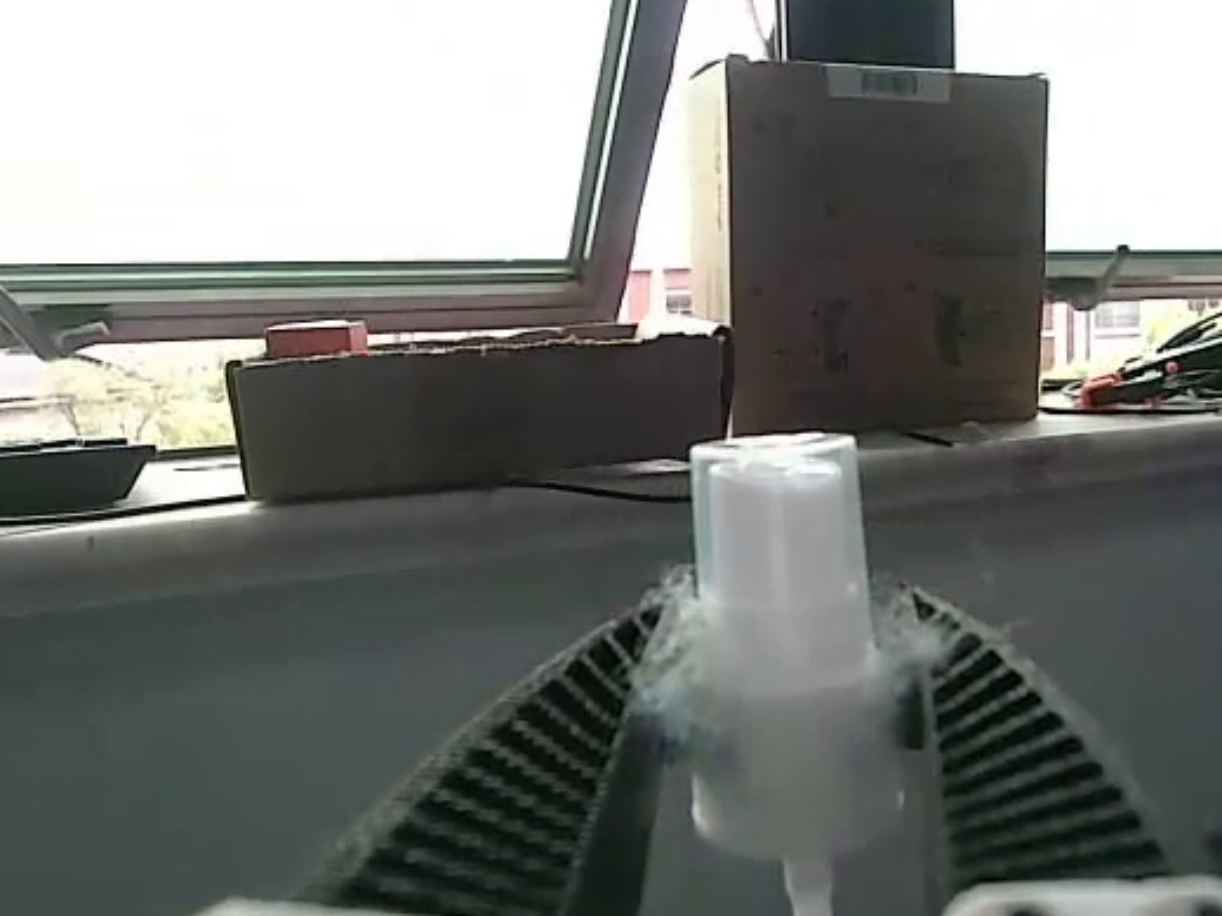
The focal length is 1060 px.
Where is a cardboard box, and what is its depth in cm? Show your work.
Position in the image: (865, 198)
Edge pixels: (693, 246), (1044, 246)
Size in pixels = 1044 - 693 = 351 px
True size ≈ 19.2 cm
Depth = focal length · true size / size in pixels = 1060 · 19.2 / 351 = 58.0 cm
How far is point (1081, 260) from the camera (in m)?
1.15
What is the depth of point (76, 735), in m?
0.39
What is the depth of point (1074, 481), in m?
0.55
